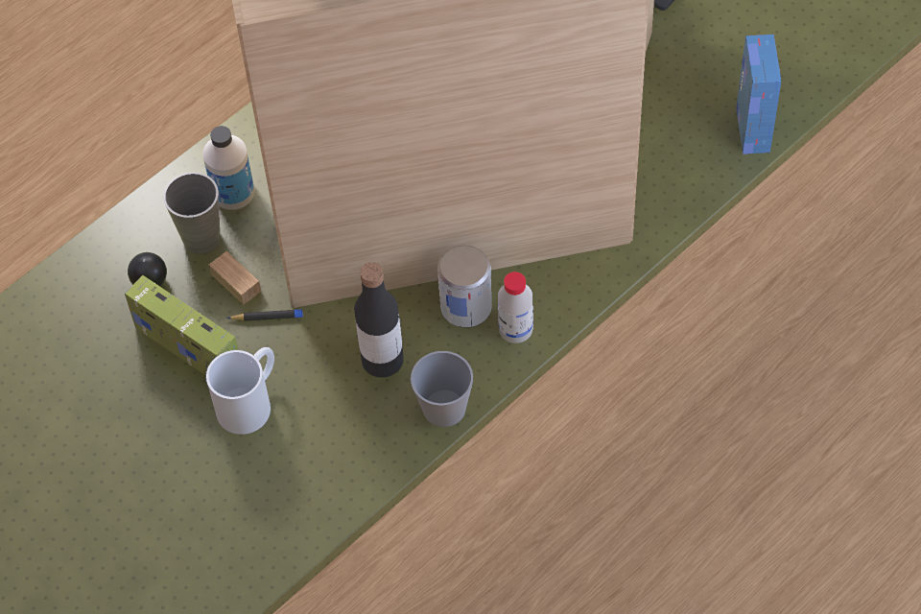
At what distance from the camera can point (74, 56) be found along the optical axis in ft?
14.374

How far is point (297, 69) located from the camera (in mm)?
2573

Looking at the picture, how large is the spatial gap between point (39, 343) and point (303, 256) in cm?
41.5

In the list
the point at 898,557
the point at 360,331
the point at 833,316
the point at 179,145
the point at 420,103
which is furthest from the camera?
the point at 179,145

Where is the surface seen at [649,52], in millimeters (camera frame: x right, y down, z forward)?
(293, -396, 3249)

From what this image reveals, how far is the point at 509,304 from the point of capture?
2902 mm

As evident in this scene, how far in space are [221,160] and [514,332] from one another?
495mm

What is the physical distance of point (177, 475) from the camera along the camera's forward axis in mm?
2887

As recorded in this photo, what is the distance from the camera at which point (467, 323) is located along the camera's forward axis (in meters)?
2.983

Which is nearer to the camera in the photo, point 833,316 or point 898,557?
point 898,557

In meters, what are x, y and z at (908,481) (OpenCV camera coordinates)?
(0.813, 0.316, 3.797)

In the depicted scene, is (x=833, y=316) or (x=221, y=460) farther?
(x=833, y=316)

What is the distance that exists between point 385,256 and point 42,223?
4.609ft

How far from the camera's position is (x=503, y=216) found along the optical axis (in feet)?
9.633

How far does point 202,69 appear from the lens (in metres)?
4.351

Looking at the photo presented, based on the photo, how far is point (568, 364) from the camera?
3.950 metres

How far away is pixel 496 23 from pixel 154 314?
2.241 ft
